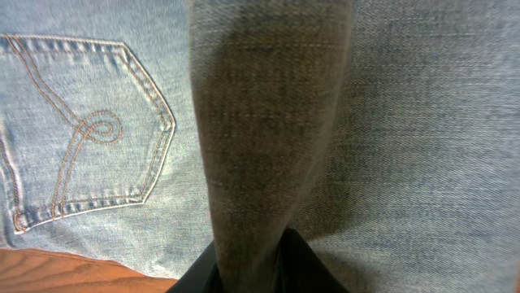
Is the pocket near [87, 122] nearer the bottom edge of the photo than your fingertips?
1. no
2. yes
1.

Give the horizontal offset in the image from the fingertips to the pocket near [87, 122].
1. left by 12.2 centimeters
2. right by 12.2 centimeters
1.

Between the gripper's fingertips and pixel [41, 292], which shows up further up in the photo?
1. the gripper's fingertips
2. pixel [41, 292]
1.

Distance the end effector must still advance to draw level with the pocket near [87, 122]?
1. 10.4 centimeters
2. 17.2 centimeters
1.

